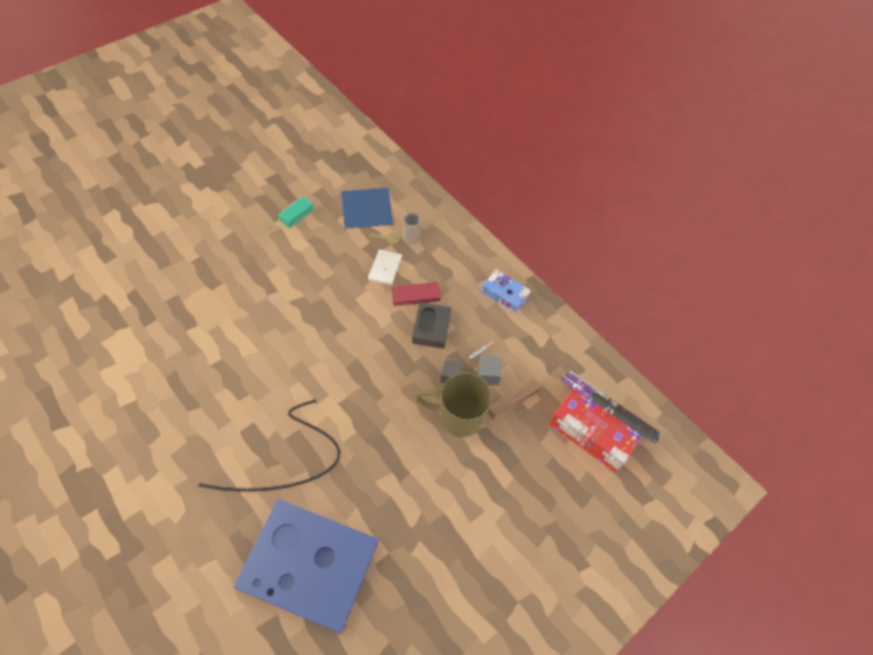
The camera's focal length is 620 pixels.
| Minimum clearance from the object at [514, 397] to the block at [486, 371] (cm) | 2.8 |
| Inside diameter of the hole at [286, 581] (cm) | 2.3 |
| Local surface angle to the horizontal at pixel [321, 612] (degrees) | 0 |
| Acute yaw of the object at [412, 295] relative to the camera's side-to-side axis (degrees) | 9 |
